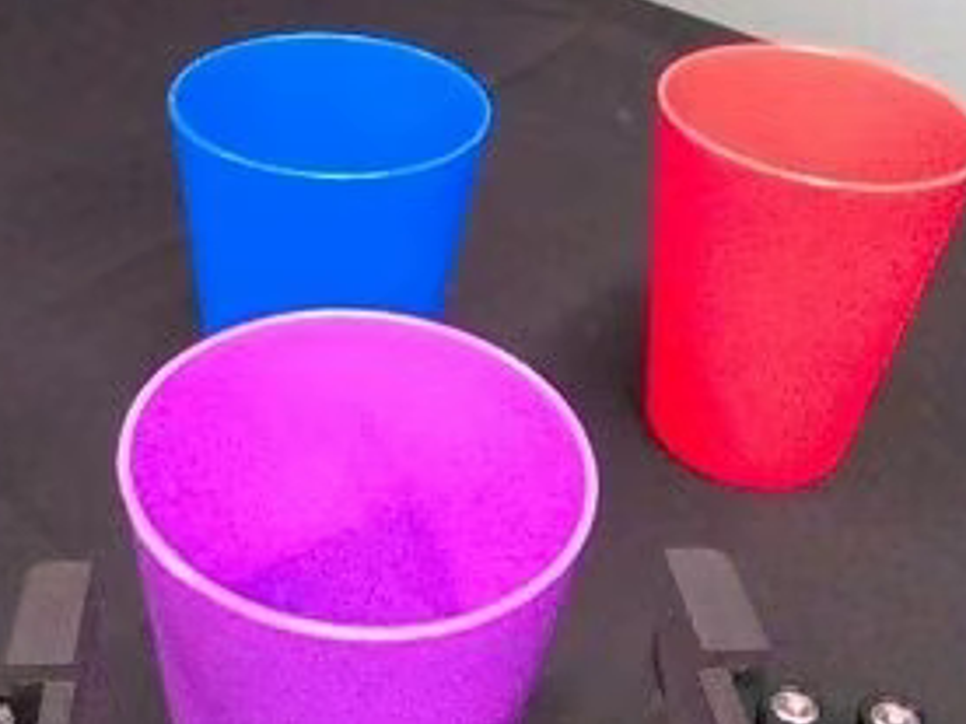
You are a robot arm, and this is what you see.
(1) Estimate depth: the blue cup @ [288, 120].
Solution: ~30.7 cm
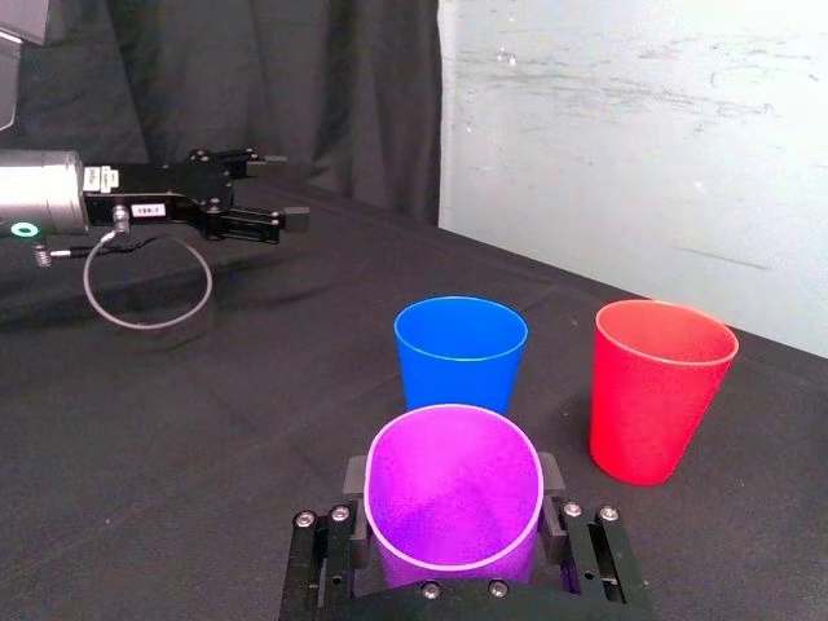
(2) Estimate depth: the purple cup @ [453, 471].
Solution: ~18.8 cm
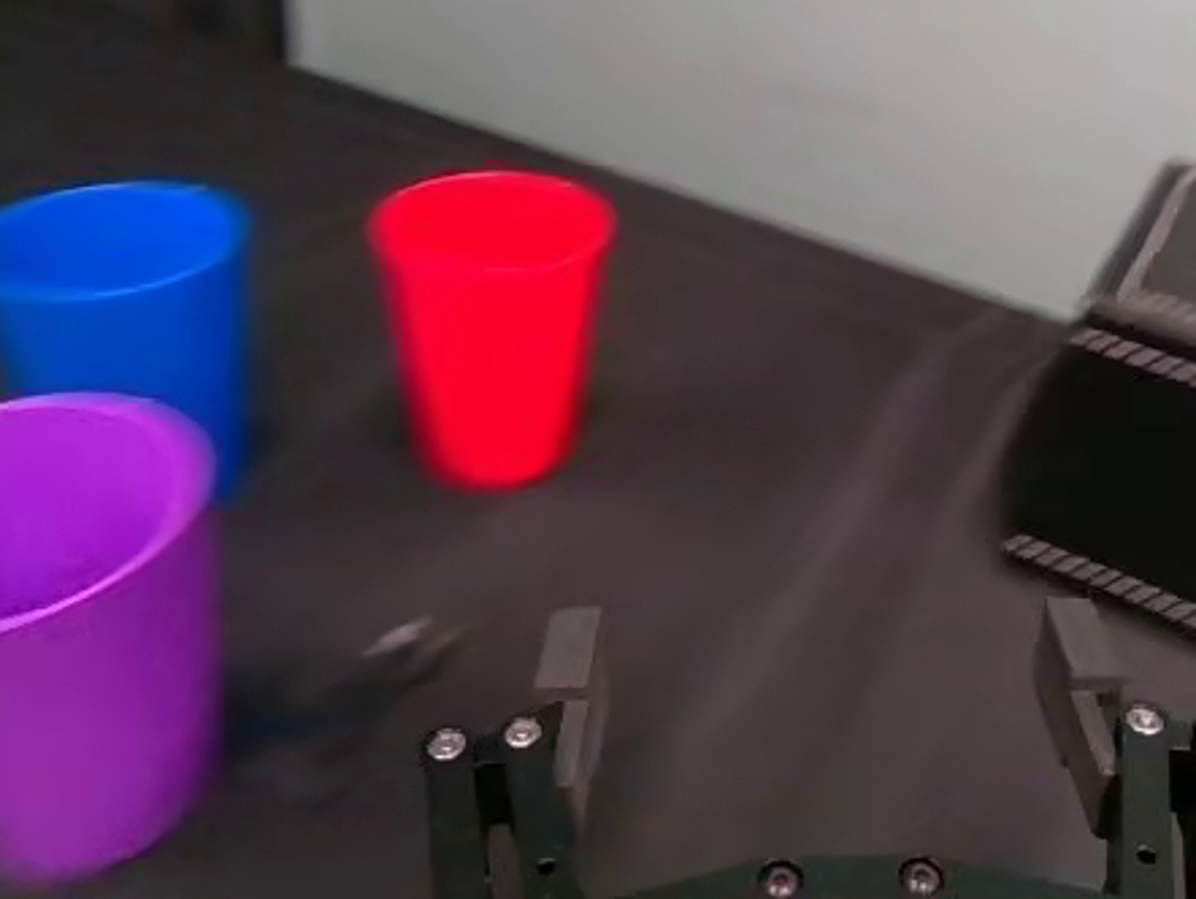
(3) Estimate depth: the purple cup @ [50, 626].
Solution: ~16.8 cm
